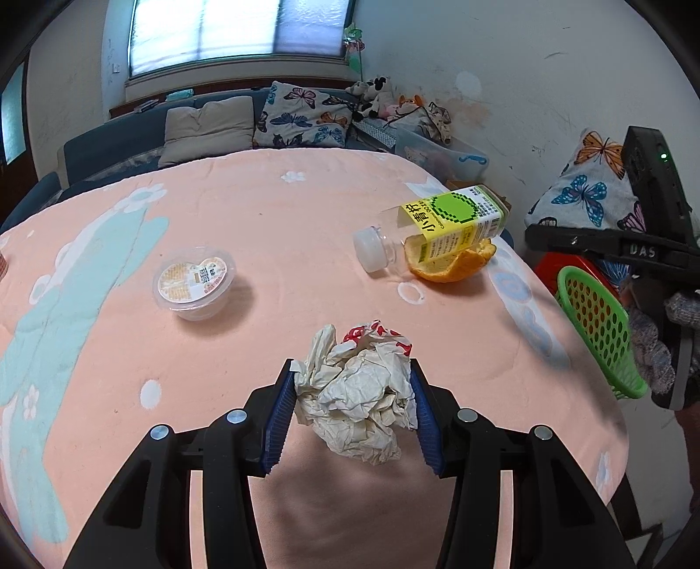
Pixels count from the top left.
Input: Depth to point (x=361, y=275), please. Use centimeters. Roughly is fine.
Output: Around 25 centimeters.
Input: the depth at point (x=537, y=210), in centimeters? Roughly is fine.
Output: Approximately 71 centimeters.
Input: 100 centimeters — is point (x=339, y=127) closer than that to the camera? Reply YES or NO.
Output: NO
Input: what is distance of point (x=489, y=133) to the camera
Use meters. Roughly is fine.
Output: The depth is 0.98 meters.
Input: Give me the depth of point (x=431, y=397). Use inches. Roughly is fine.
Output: The depth is 3 inches.
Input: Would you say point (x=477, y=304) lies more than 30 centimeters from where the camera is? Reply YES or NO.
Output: NO
